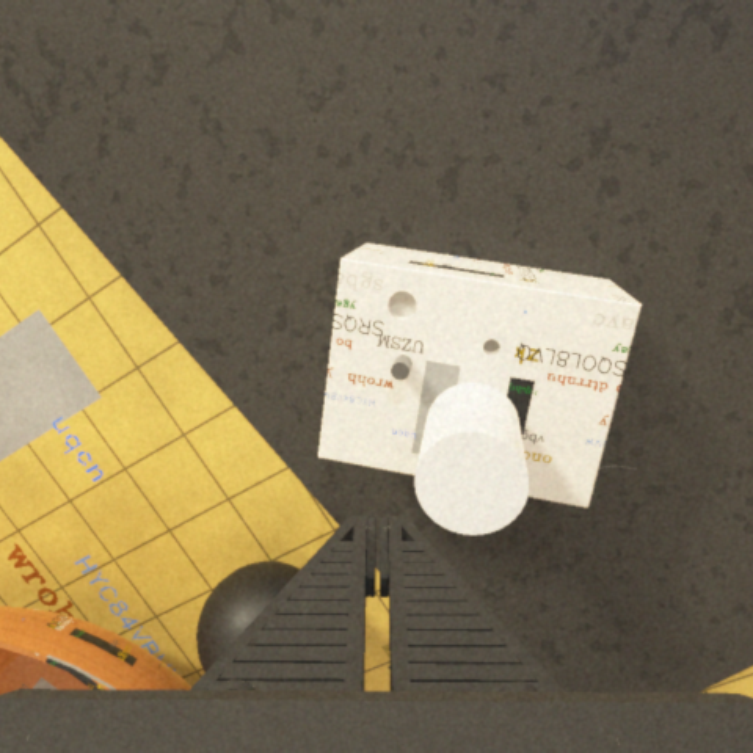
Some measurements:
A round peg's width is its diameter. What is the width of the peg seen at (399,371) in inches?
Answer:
about 0.2 inches
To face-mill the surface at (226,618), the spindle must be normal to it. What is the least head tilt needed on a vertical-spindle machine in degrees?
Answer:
about 49°
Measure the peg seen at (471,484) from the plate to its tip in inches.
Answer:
about 1.7 inches
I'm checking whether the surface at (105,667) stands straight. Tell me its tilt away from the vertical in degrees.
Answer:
about 7°
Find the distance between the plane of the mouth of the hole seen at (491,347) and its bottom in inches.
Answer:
about 0.2 inches
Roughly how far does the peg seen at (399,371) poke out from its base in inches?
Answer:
about 0.4 inches
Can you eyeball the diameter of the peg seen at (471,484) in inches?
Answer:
about 1.2 inches
